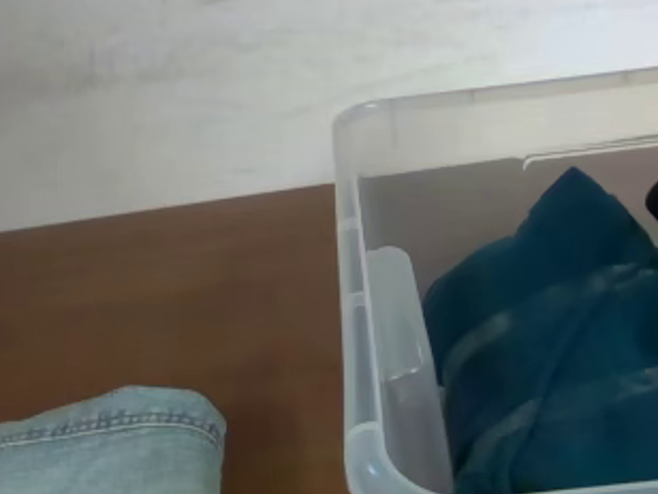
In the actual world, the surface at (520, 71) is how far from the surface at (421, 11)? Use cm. 9.9 centimetres
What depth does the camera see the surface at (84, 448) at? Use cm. 28.8 centimetres
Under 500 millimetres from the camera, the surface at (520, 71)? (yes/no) no
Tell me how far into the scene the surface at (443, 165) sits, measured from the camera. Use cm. 36.1 centimetres
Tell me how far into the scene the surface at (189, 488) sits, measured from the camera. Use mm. 266 millimetres
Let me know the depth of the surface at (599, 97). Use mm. 348 millimetres
